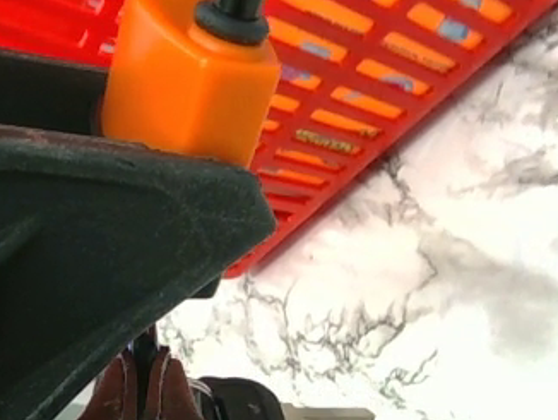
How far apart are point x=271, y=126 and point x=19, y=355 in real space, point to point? The 3D distance between point x=271, y=126 and point x=19, y=355 comes to 0.227 m.
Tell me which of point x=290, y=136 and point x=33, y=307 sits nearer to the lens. Of point x=290, y=136 and point x=33, y=307, the lower depth value goes to point x=33, y=307.
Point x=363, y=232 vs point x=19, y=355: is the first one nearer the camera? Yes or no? no
